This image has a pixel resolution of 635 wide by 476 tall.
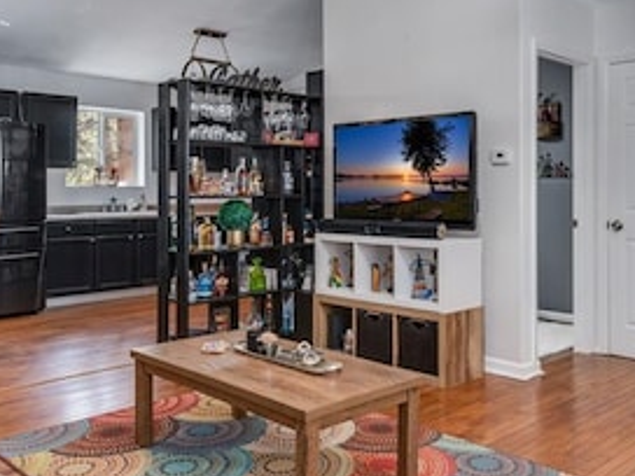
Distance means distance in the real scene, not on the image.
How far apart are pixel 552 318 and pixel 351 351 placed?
2.20 meters

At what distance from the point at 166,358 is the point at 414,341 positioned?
1698mm

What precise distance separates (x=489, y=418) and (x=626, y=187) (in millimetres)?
2050

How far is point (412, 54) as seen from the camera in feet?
15.0

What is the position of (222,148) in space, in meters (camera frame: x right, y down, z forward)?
(-0.63, -0.61, 4.85)

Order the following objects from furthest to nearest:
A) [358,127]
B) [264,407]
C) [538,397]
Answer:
[358,127] → [538,397] → [264,407]

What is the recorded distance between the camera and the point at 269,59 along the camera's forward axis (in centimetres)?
767

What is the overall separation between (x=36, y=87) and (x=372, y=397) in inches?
249

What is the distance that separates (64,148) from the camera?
740 centimetres

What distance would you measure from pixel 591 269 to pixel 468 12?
1.94 meters

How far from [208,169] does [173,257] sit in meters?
0.67

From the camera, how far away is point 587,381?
13.6 feet

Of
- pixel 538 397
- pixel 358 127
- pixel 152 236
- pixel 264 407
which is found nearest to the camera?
pixel 264 407

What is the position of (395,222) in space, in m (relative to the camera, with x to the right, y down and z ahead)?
(0.49, -0.10, 4.41)

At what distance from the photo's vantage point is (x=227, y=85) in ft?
15.3

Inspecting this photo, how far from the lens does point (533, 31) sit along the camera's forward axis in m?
4.15

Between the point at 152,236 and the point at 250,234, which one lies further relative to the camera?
the point at 152,236

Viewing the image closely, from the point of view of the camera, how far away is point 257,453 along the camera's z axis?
3.06m

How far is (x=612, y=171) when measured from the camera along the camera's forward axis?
15.4 ft

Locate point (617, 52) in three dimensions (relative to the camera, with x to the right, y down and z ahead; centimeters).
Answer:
(201, -124, 459)

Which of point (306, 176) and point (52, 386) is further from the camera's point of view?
point (306, 176)

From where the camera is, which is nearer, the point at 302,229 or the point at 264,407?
the point at 264,407

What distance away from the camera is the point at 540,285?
6.04 m
